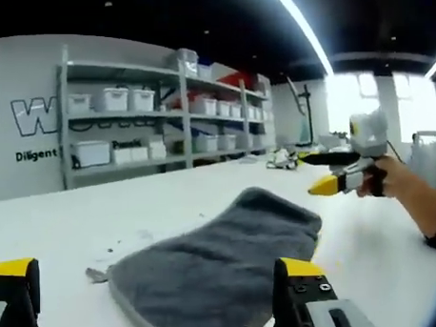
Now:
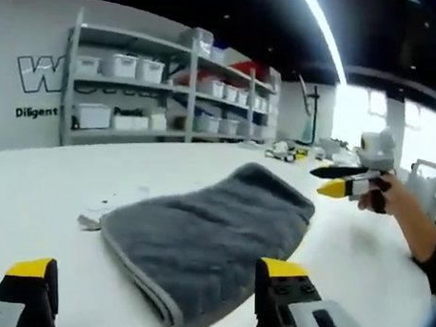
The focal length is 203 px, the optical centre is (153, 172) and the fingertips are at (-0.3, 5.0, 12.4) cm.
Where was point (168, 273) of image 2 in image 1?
[173, 322]
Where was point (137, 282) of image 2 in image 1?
out of view
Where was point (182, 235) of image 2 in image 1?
[184, 281]
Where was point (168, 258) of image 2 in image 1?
[171, 308]
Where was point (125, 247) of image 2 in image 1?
[131, 299]
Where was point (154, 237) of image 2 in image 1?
[158, 287]
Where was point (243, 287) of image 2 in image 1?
[247, 325]
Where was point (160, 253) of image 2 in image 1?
[164, 302]
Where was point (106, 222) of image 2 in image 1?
[112, 274]
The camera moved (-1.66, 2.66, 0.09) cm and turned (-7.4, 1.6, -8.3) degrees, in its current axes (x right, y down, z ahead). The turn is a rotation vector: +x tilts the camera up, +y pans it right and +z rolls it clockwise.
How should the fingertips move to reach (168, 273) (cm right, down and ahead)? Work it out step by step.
In image 1: (173, 322)
Lens distortion: too large to triangulate
Depth ≈ 14.7 cm
Right of the camera ≈ 1.2 cm
Down from the camera ≈ 8.0 cm
Offset = (right, down, depth) - fingertips = (1.2, 8.0, 14.7) - (-0.3, 5.0, 12.4) = (1.5, 3.0, 2.3) cm
Between the fingers? no
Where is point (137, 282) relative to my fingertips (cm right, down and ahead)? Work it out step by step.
In image 1: out of view, so can't triangulate
Depth ≈ 14.8 cm
Right of the camera ≈ -1.3 cm
Down from the camera ≈ 9.0 cm
Offset = (right, down, depth) - fingertips = (-1.3, 9.0, 14.8) - (-0.3, 5.0, 12.4) = (-1.0, 4.0, 2.4) cm
Between the fingers? no
